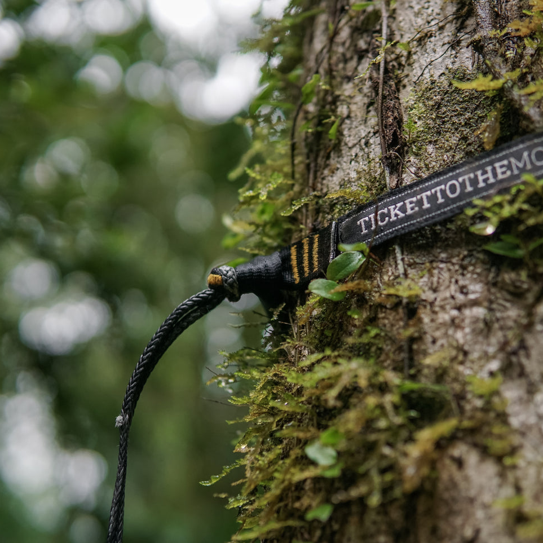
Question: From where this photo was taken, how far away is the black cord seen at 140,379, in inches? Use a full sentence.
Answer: The range from the camera to the black cord seen at 140,379 is 11.8 inches.

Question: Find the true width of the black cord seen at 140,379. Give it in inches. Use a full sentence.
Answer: The black cord seen at 140,379 has a width of 0.3 inches.

